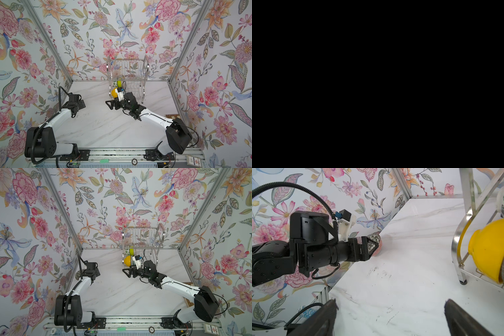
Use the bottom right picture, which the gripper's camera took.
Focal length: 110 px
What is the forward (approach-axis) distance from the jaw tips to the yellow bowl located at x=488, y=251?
About 3.4 inches.
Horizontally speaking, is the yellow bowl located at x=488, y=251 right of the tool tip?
yes
